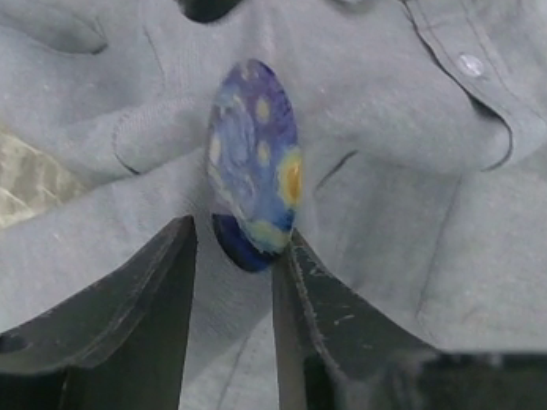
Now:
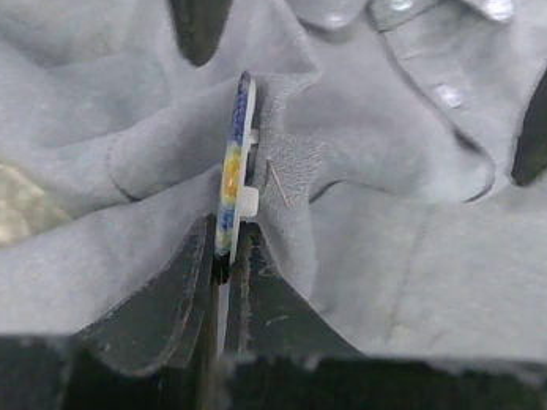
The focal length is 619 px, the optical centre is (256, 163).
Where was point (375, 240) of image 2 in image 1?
[403, 214]
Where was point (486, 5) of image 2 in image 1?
out of view
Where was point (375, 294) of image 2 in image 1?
[404, 268]
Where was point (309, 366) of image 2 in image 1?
on the gripper
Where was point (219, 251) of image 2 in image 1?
on the gripper
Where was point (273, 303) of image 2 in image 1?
on the gripper
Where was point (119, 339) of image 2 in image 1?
on the gripper
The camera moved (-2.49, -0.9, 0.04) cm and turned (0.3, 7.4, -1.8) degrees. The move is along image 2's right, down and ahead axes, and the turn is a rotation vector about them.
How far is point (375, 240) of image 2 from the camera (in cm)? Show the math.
Same point in image 1: (403, 214)
Lens distortion: small
Corrected for the turn = (403, 214) rotated by (-0.3, -7.4, 1.8) degrees = (319, 219)
Parallax in x = 319 - 375 = -56 px
Pixels from centre = 319 - 256 = 63 px
Depth = (focal length * move right - pixels from centre * move ahead) / parallax = (619 * (-2.49) - 63 * 0.04) / (-56) = (-1541.31 - 2.52) / (-56) = -1543.83 / (-56) = 27.6 cm
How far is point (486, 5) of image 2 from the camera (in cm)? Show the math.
Same point in image 1: out of view, so can't triangulate
Depth by eye: about 27.1 cm
